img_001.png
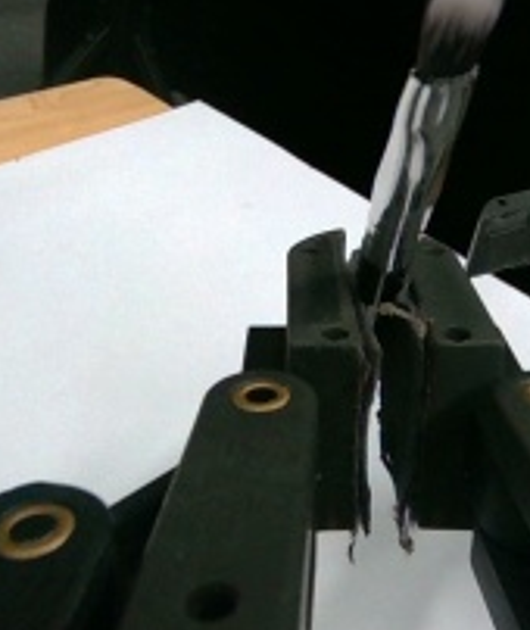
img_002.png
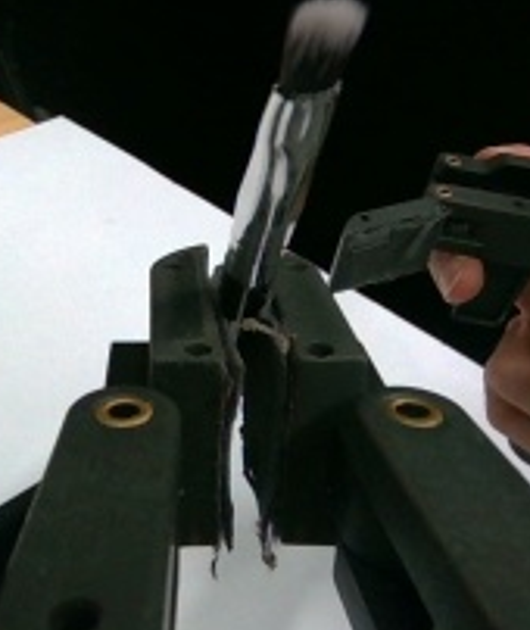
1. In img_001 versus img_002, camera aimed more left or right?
left
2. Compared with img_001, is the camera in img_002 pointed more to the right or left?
right
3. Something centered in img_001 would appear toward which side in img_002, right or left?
left
